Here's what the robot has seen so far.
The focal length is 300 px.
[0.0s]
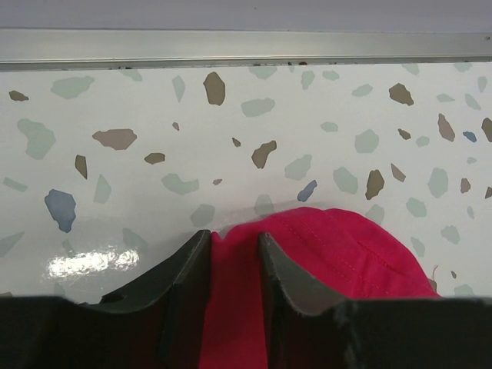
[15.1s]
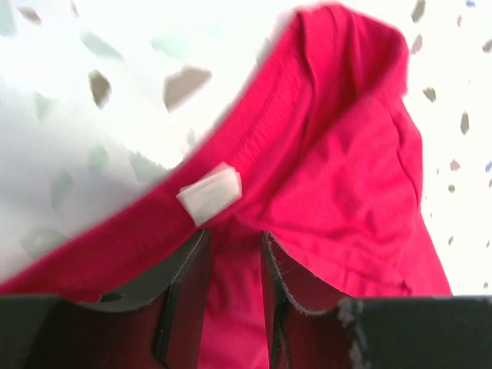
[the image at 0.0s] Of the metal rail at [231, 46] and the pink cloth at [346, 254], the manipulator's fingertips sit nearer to the pink cloth.
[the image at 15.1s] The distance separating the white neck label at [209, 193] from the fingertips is 2.5 cm.
